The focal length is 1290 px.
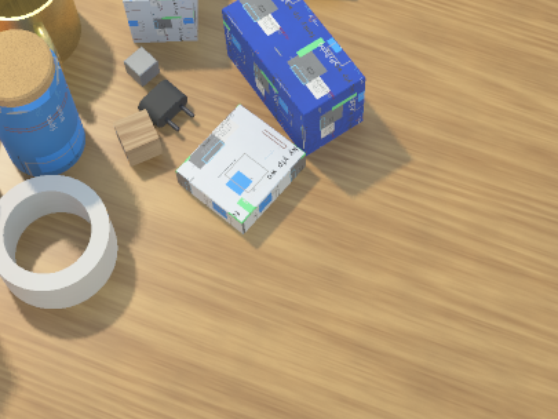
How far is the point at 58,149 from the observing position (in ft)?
3.69

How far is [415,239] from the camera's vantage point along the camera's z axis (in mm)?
1134

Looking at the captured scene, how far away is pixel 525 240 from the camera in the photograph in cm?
113.1

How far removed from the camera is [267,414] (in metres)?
1.08

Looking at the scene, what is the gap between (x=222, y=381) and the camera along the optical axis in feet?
3.58

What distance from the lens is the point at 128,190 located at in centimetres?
116.0

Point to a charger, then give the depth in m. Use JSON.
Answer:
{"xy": [164, 104], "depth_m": 1.170}

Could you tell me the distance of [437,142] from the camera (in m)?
1.17

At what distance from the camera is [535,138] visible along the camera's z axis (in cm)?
116.8
